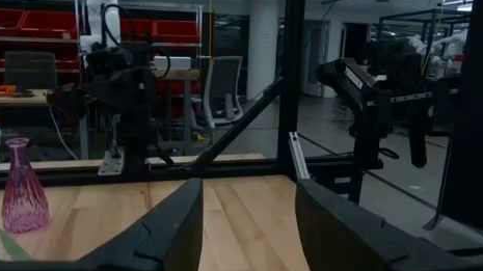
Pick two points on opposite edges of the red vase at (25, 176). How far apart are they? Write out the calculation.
True span ≈ 14.9 cm
Endpoints: (25, 138), (25, 231)
Span in the image = 231 − 138 = 93 px
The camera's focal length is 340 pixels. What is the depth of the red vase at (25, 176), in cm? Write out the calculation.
Distance = focal length × true span / span in the image = 340 × 14.9 / 93 = 54.5 cm
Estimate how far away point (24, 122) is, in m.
2.931
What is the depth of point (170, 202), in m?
0.086
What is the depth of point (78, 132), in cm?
298.8
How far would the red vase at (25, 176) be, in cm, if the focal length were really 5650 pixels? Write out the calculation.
Distance = focal length × true span / span in the image = 5650 × 14.9 / 93 = 905.2 cm
